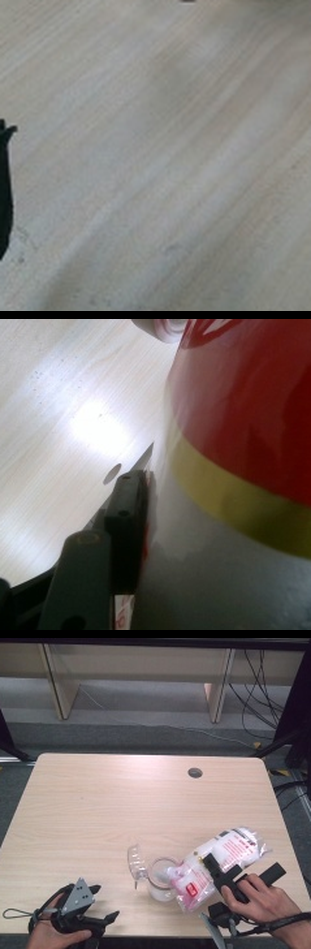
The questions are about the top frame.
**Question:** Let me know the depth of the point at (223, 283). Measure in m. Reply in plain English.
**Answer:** The camera sees the point at (223, 283) at a depth of 0.127 m.

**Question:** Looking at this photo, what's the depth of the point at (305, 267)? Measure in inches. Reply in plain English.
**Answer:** The distance from the camera to the point at (305, 267) is 5.1 in.

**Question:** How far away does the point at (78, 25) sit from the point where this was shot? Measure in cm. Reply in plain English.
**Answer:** The point at (78, 25) sits 17.0 cm from the camera.

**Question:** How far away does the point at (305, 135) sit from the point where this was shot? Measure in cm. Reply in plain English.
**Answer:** The z-distance from the camera to the point at (305, 135) is 15.0 cm.

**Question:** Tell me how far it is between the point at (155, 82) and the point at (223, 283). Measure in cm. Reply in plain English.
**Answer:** The real-world distance between the point at (155, 82) and the point at (223, 283) is approximately 6.7 cm.

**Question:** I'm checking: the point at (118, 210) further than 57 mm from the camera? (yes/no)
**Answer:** Yes

